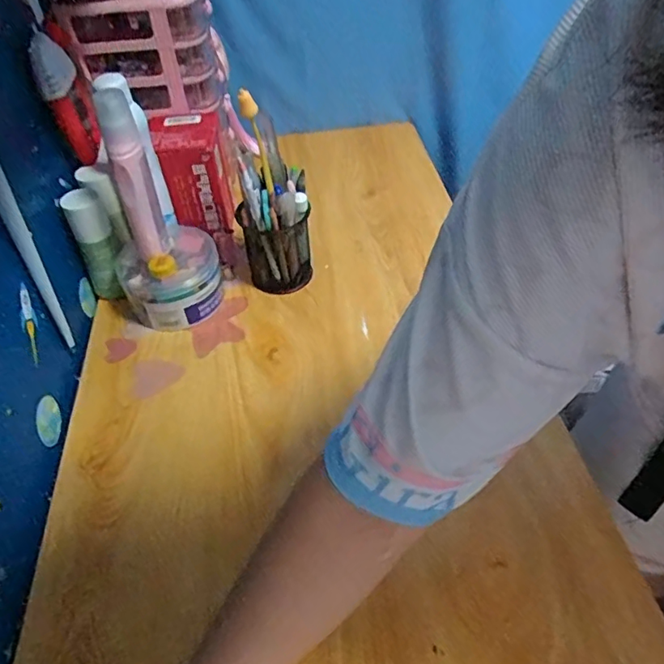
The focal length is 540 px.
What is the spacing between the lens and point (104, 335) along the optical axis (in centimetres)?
68.7

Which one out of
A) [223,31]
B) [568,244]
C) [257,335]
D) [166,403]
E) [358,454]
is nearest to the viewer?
[568,244]

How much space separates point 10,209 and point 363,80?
0.705 meters

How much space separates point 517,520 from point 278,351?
1.057ft

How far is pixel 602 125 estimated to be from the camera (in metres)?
0.195

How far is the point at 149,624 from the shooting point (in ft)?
1.483

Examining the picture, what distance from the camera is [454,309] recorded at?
257 mm

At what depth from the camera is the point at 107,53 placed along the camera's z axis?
825mm

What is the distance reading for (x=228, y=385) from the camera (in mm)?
617

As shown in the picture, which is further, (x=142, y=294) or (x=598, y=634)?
(x=142, y=294)

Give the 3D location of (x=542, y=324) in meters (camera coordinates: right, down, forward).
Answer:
(0.093, -0.003, 0.241)

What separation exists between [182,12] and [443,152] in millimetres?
490

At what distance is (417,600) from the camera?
443mm

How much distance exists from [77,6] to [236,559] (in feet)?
2.524

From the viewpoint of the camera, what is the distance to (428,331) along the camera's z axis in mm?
272

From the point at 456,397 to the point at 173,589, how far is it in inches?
13.43

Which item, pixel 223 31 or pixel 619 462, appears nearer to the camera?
pixel 619 462

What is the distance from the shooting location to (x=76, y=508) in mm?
520

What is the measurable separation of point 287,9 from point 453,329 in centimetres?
75.5

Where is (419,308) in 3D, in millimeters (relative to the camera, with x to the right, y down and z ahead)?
(45, -12, 279)

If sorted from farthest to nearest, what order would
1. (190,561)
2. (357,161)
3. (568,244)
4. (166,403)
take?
(357,161)
(166,403)
(190,561)
(568,244)

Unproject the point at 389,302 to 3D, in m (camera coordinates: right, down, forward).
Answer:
(0.074, -0.038, 0.696)

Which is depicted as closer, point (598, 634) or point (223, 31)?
point (598, 634)
